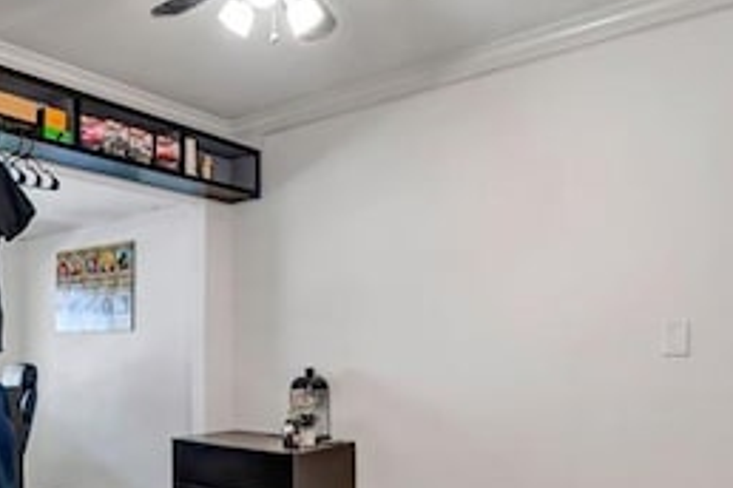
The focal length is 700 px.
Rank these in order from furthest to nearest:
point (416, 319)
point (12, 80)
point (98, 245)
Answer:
point (98, 245) → point (416, 319) → point (12, 80)

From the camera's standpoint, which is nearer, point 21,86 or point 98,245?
point 21,86

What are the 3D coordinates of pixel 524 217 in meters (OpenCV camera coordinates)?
(0.64, -0.09, 3.06)

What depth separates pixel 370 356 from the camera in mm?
3407

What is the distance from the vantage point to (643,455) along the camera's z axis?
106 inches

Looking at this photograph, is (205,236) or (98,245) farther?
(98,245)

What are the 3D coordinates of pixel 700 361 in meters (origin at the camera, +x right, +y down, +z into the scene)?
(1.18, 0.45, 2.64)

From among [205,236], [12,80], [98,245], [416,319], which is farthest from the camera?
[98,245]

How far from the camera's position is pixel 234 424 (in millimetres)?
3865

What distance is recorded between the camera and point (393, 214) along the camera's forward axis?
342 centimetres

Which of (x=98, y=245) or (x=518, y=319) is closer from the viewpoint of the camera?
(x=518, y=319)

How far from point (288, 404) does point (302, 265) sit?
0.75 metres

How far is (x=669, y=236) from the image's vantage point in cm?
275

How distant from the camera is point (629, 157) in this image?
2867mm

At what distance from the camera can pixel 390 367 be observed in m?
3.34

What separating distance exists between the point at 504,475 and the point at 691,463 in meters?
0.72

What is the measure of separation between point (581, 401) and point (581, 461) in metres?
0.24

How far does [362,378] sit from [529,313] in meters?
0.90

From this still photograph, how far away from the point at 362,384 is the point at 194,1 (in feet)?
6.68

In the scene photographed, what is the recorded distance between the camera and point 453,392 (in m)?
3.16

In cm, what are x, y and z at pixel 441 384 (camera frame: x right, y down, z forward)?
(32, 66, 319)

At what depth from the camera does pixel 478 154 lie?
10.5 ft

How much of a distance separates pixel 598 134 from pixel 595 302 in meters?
0.67
